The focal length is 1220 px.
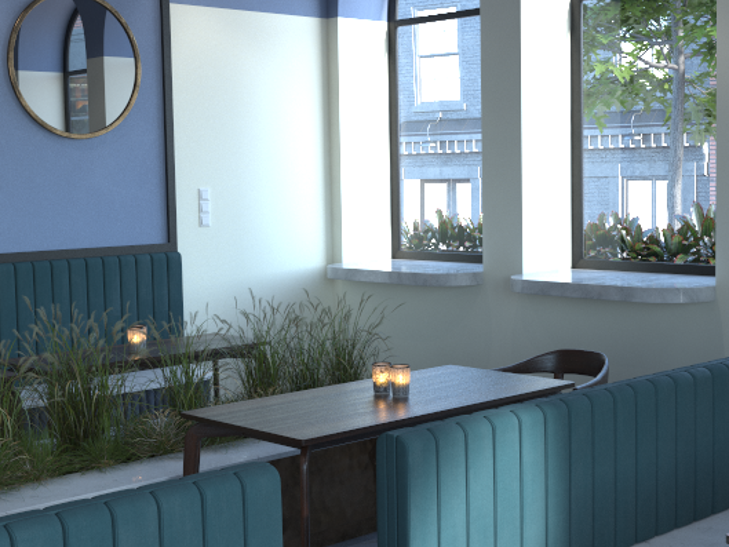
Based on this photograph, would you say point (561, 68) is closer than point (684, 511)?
No

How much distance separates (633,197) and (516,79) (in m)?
0.99

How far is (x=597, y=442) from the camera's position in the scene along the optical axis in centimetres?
360

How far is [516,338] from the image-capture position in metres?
7.36

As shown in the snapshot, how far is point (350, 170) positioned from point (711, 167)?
2616mm

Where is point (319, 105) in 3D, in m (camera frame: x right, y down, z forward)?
(-0.31, -1.15, 8.39)

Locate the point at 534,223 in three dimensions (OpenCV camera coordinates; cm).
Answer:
(102, -30, 733)

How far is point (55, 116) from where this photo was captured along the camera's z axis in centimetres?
704

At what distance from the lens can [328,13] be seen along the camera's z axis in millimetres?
8394

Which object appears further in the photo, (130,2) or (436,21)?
(436,21)

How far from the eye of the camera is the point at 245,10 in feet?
26.0

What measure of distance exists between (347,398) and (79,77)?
3346 millimetres

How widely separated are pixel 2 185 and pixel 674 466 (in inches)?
172

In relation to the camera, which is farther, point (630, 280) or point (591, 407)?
point (630, 280)

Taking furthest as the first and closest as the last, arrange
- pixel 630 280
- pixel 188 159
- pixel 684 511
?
1. pixel 188 159
2. pixel 630 280
3. pixel 684 511

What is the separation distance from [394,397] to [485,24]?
3387 millimetres

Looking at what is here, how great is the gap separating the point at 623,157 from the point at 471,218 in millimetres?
1285

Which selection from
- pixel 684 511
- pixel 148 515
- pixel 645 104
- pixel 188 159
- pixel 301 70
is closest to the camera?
pixel 148 515

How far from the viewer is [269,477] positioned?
109 inches

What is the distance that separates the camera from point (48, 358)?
4945mm

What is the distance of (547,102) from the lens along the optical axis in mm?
7369

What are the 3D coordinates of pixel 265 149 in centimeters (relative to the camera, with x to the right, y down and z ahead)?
(-66, -82, 810)

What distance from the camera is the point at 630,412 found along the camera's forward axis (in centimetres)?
371
